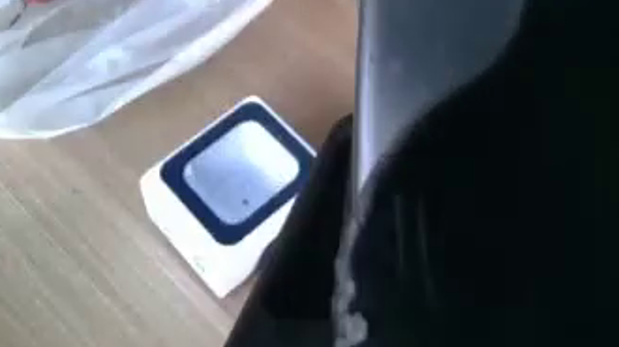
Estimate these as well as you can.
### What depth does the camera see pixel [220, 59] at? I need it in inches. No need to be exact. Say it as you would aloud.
twenty-three inches

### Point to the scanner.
[231, 179]

